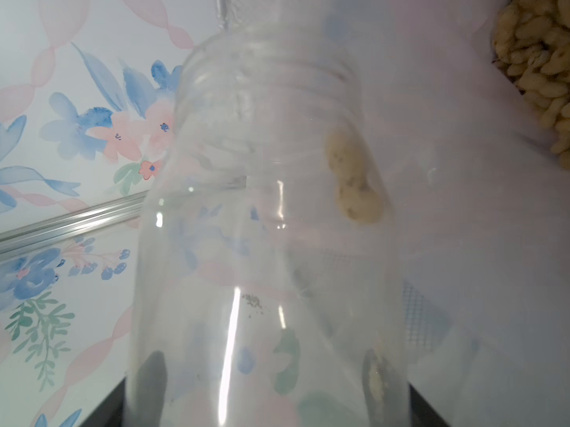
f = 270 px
What's the z-distance of the surface at (49, 390) from the camera?
approximately 0.319 meters
How far off is the surface at (49, 390) from the surface at (116, 99)?
approximately 0.411 meters
Tell me if the surface at (85, 307) is nearer to the camera than 0.9 meters.
yes
